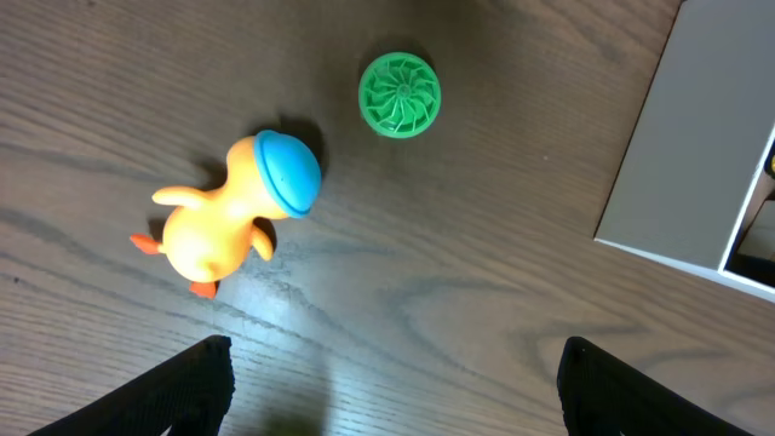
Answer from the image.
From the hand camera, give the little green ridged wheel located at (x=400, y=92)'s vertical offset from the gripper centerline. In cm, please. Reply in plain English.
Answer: Move 3.6 centimeters up.
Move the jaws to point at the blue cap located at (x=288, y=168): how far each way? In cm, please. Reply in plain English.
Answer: Shift it 5.5 centimeters to the left and 0.2 centimeters up.
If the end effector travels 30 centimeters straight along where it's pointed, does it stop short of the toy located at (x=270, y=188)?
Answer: no
